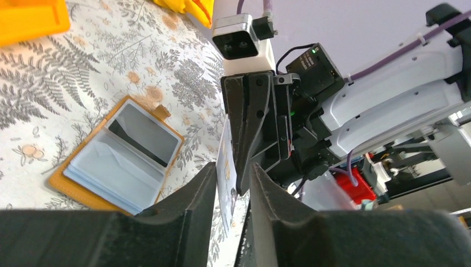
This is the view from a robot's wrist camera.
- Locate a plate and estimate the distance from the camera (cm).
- I don't see the plate anywhere in the frame.
